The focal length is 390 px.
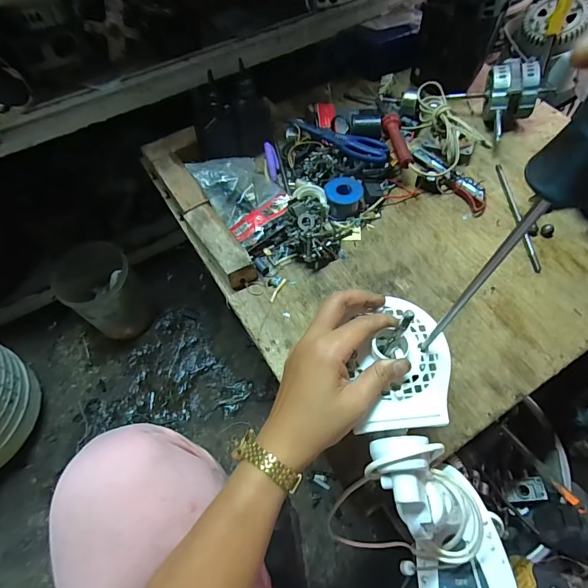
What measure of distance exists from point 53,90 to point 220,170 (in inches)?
10.48

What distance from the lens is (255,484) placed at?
0.918 ft

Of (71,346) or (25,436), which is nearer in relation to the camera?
(25,436)

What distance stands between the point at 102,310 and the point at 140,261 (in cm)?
17.0

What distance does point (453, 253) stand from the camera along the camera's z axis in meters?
0.53

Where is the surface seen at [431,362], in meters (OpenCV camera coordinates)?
(0.116, 0.058, 0.329)

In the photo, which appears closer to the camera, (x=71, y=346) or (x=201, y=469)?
(x=201, y=469)

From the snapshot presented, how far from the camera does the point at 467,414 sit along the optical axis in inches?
16.77

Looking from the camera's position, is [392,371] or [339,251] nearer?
[392,371]

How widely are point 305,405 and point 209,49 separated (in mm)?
592

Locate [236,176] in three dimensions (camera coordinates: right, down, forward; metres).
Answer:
(-0.085, -0.172, 0.570)

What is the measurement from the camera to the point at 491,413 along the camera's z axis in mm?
425

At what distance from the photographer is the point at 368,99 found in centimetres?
69.3

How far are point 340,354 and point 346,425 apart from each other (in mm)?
52

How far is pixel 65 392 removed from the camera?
0.79 meters

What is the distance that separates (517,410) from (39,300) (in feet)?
3.13

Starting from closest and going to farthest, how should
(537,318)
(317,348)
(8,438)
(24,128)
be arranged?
(317,348) → (537,318) → (24,128) → (8,438)

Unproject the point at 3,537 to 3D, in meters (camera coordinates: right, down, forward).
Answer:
(-0.495, 0.414, 0.664)

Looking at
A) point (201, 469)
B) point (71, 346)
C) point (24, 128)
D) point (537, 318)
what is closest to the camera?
point (201, 469)

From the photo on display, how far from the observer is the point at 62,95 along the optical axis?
0.57 m

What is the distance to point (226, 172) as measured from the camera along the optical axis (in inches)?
22.41

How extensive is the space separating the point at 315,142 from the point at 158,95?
27.2 centimetres

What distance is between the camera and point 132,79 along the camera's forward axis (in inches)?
22.89
